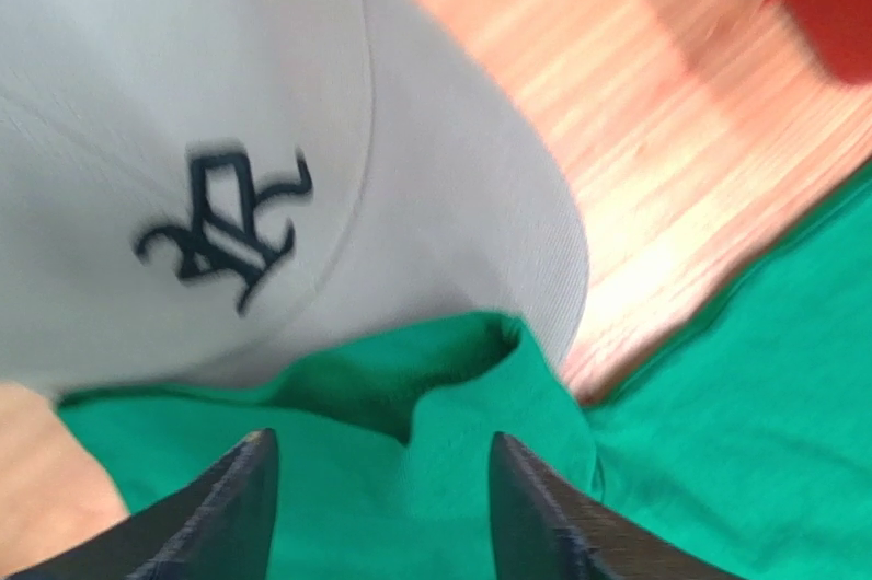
In the left-right direction, the green cloth at pixel <837, 439> is displaced from the claw by 16.5 cm right.
Along the gripper's pointing direction, the cap lies ahead of the fingertips by 3.6 cm.
Counting only the direction the gripper points, the green cloth at pixel <837, 439> is ahead of the jaw tips by 6.4 cm.
From the hand's current position, the cap is to the left.
